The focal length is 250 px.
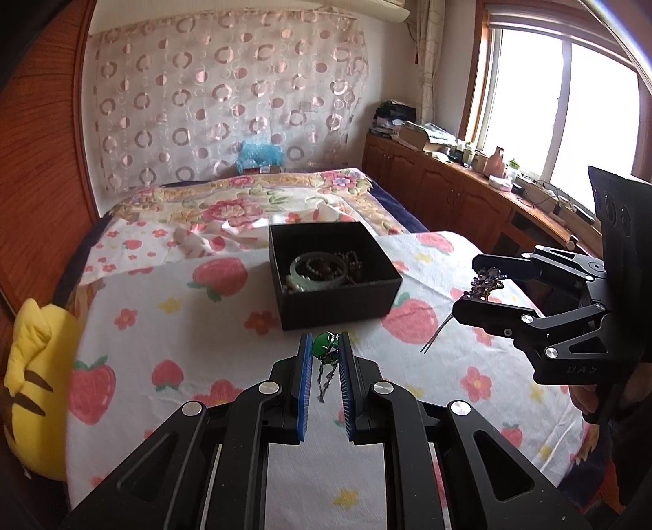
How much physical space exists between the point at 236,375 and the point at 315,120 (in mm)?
2103

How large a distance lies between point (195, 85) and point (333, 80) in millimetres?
1090

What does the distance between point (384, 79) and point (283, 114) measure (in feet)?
3.275

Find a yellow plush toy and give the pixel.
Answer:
[37,387]

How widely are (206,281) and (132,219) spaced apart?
88.3 centimetres

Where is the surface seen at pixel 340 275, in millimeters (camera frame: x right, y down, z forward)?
(19, -2, 322)

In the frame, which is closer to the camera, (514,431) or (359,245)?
(514,431)

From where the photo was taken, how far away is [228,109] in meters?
1.486

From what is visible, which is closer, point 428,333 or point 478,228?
point 428,333

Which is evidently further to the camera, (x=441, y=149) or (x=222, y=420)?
(x=441, y=149)

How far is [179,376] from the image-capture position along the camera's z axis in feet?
0.644

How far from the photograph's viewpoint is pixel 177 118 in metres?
1.349

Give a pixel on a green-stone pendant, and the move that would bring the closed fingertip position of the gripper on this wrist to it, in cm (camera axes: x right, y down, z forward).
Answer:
(323, 345), offset (-0.1, 0.0, -0.4)

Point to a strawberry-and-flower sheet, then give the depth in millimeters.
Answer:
[183, 326], 241 millimeters

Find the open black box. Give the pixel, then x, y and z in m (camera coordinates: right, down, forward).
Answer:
[334,275], at (0.012, -0.002, 0.323)

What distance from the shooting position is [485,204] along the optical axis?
1176mm

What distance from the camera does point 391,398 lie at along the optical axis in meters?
0.072

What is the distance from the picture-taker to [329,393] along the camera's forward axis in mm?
209

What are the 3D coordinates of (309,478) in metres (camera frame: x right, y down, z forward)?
(-0.013, 0.155, 0.147)

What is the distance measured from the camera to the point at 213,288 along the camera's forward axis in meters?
0.290

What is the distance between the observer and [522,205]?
100.4 centimetres
